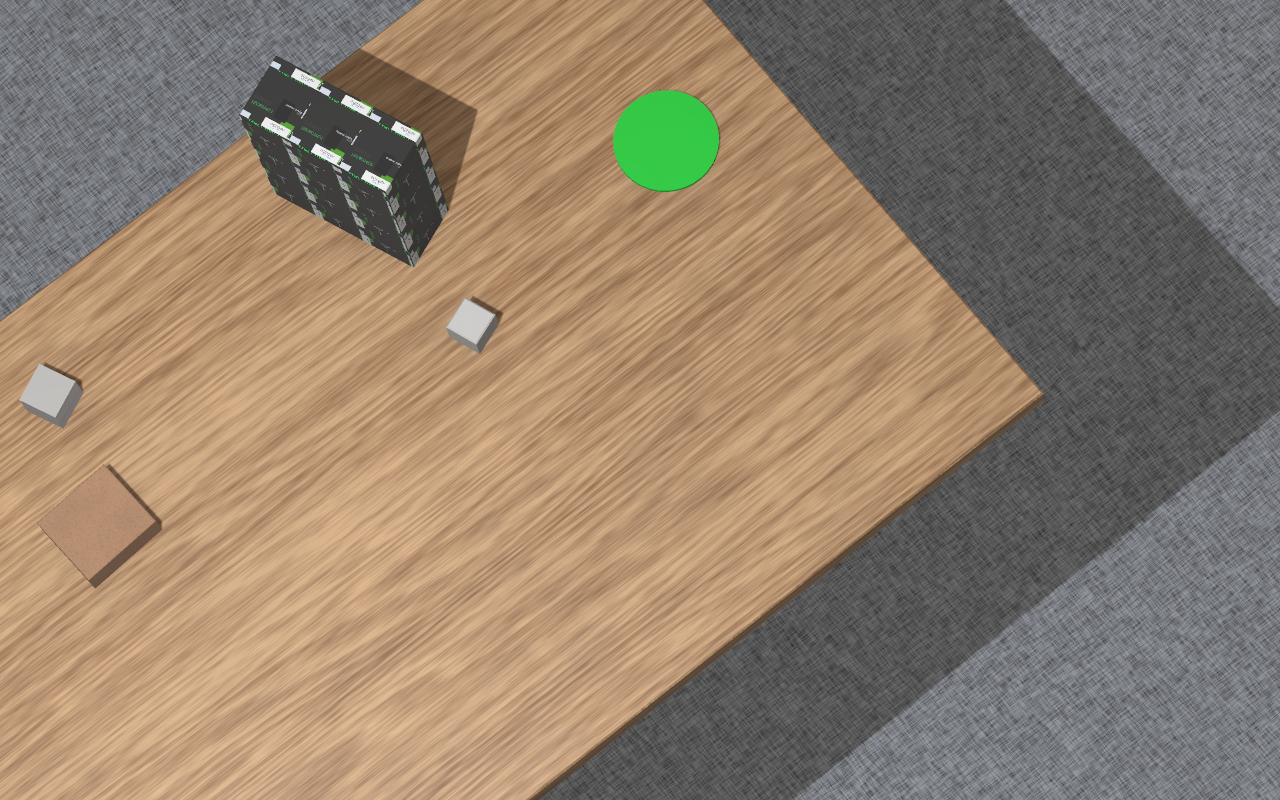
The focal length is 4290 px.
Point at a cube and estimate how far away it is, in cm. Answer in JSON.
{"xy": [472, 325], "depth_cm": 382.6}
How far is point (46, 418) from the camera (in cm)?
385.2
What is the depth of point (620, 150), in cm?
389.2
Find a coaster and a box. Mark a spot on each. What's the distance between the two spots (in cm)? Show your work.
Coaster: pixel (666, 141), depth ≈ 389.1 cm
Box: pixel (345, 161), depth ≈ 368.4 cm
Difference in the image plane ≈ 27.9 cm
Depth difference = 389.1 - 368.4 = 20.7 cm
Total distance = √(difference in the image plane² + depth difference²) = √(27.9² + 20.7²) = 34.7 cm
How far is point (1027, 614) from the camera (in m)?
4.700
